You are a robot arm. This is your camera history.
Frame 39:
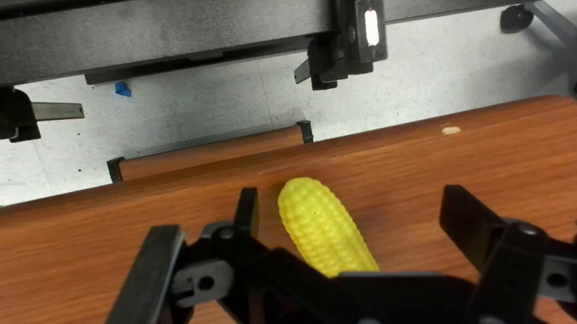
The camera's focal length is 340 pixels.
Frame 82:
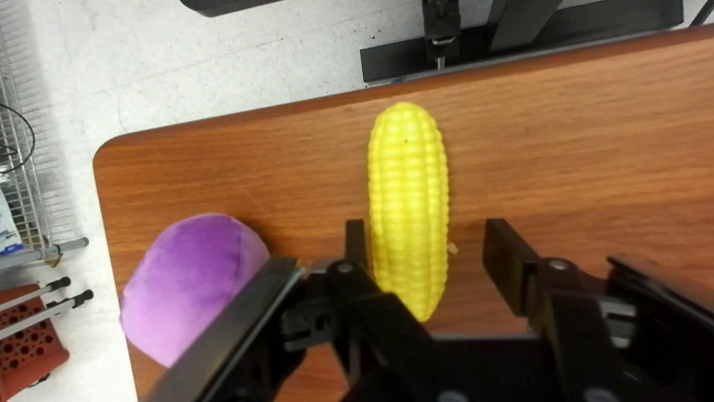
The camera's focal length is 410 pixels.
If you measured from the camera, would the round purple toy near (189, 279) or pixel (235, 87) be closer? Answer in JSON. {"estimate": "round purple toy near (189, 279)"}
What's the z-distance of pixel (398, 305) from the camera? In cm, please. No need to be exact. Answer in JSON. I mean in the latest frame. {"estimate_cm": 10}
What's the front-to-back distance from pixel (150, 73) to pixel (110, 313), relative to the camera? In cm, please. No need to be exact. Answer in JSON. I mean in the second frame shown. {"estimate_cm": 18}
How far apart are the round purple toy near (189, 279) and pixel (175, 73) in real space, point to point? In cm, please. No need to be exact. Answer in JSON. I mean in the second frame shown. {"estimate_cm": 103}
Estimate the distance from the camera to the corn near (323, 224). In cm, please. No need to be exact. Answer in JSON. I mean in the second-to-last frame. {"estimate_cm": 18}
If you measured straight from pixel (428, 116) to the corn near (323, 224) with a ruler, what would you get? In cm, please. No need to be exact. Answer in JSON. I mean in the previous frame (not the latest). {"estimate_cm": 106}
